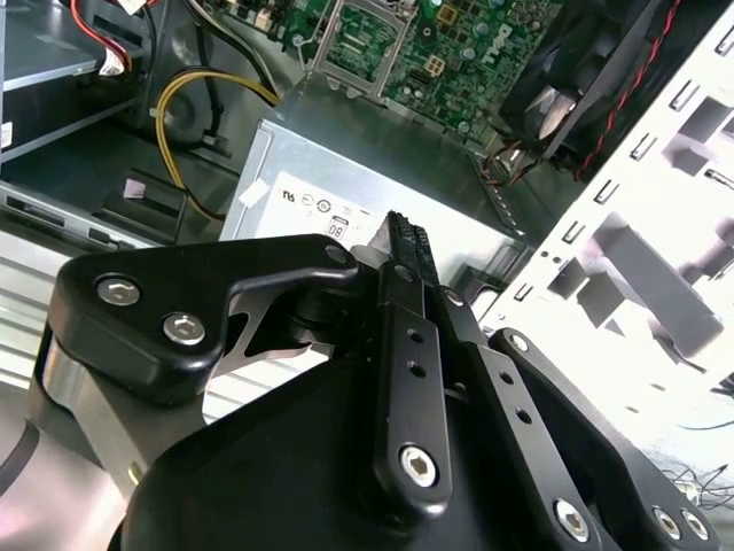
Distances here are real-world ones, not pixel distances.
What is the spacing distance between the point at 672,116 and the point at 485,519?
17.9cm

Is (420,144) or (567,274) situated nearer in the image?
(420,144)

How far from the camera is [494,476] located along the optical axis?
0.075 m

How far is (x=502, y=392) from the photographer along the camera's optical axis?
86 millimetres

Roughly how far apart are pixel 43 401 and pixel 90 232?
6.51 inches

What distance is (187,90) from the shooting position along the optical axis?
0.339 meters

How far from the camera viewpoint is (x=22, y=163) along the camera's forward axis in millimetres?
253

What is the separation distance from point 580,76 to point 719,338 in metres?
0.180

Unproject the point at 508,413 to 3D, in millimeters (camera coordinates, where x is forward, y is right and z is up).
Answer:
(80, 25, -25)

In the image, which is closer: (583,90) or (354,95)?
(583,90)

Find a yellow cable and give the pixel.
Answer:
(161, 137)

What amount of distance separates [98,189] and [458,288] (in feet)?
0.704

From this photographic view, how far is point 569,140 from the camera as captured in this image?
198 millimetres

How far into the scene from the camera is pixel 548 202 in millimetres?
250

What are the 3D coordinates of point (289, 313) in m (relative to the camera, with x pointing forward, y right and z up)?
(0.114, -0.019, -0.010)

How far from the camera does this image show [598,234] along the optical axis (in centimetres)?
38.9

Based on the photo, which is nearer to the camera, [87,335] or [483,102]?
[87,335]

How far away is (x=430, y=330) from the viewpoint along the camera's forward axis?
0.325ft
